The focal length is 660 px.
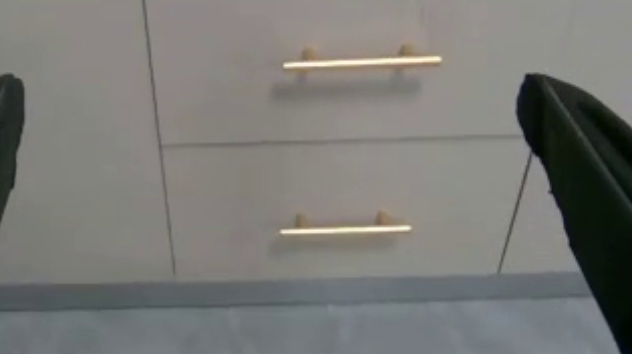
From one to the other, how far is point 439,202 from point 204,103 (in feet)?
1.015

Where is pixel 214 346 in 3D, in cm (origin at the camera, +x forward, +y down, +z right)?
(85.5, 21.5, -13.2)

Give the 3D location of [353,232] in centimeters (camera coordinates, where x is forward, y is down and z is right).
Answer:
(82.1, 6.5, 4.1)

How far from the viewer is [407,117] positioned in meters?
0.719

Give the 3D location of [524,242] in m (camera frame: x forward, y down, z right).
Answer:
(0.877, 0.079, 0.255)

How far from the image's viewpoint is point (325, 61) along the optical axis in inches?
25.86

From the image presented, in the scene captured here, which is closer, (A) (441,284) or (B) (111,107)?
(B) (111,107)

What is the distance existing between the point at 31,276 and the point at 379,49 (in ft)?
1.732

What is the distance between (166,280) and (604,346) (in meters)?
0.556

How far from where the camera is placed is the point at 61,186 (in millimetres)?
728

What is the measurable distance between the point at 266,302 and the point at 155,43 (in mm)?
419

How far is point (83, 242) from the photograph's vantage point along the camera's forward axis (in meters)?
0.793

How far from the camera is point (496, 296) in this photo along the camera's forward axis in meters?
0.939

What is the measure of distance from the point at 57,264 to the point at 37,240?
0.050m

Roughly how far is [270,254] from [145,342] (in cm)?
19.8

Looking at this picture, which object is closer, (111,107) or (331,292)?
(111,107)

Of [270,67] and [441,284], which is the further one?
[441,284]

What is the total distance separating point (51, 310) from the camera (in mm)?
870

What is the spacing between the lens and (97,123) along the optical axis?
2.214ft

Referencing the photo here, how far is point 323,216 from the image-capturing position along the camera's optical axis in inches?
31.70

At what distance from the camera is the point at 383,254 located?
0.870 meters
